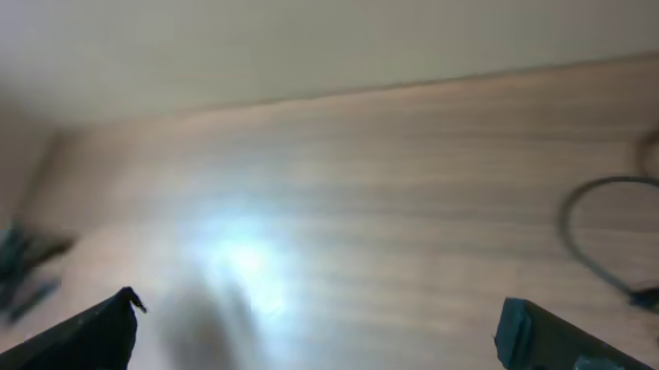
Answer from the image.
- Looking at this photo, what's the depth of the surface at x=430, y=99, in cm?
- Approximately 62.4 centimetres
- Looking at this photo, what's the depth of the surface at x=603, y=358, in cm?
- Approximately 6.6 centimetres
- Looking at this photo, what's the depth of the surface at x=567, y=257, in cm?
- Approximately 46.7 centimetres
